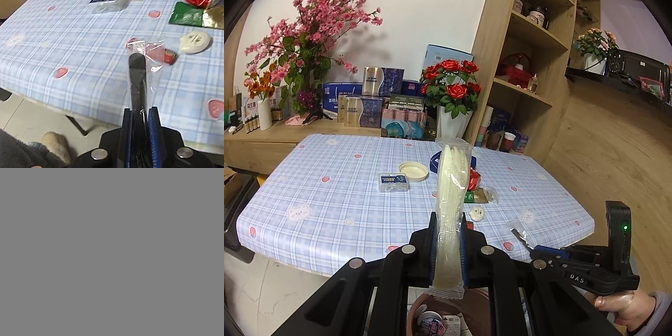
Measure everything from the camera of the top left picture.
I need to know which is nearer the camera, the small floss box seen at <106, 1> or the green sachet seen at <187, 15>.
The green sachet is closer.
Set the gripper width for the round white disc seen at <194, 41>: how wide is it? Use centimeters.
I'd estimate 5.0 centimeters.
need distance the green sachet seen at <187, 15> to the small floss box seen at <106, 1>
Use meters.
Approximately 0.182 meters.
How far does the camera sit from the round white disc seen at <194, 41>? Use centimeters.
It's 29.8 centimeters away.
